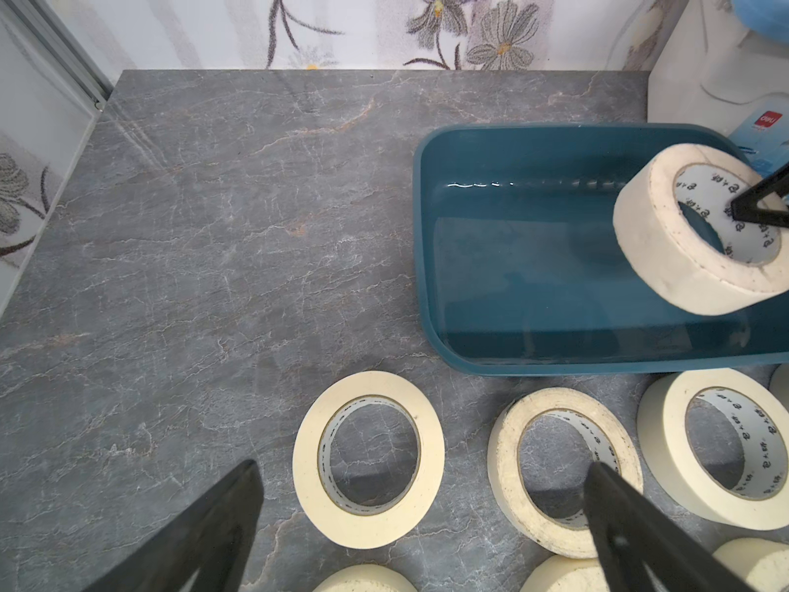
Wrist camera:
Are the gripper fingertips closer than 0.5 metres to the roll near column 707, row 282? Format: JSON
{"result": true}
